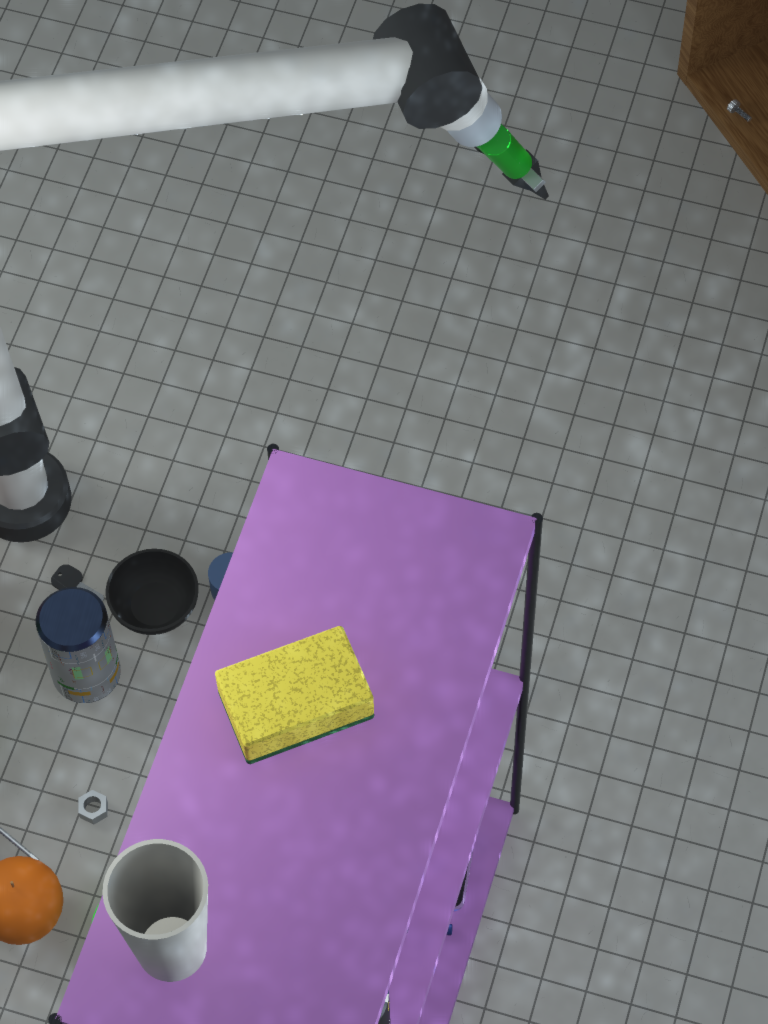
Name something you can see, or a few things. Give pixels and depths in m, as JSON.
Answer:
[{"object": "bowl", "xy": [152, 591], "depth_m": 2.451}, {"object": "can", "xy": [78, 644], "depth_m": 2.294}]

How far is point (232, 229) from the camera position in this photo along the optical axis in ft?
8.726

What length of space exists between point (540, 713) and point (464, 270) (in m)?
0.510

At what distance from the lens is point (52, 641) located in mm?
2296

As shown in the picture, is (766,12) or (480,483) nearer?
(480,483)

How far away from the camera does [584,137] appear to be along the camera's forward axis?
2.710 metres

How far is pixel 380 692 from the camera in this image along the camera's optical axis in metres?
1.776

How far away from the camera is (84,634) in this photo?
229.8 centimetres

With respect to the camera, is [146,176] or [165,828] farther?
[146,176]

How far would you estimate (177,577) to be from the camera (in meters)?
2.449

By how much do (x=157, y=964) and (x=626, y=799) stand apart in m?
0.801

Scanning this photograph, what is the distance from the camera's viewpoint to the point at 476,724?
2064 mm

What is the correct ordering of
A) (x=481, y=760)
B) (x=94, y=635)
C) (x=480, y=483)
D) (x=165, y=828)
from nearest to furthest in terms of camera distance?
(x=165, y=828)
(x=481, y=760)
(x=94, y=635)
(x=480, y=483)

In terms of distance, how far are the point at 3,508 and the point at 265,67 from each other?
609 mm

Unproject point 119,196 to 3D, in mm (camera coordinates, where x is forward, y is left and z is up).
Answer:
(2682, 282, 336)

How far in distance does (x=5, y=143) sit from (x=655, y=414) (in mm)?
823

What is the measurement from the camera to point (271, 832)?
5.667 ft

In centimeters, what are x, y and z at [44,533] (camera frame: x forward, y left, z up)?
(247.6, 33.4, -2.1)
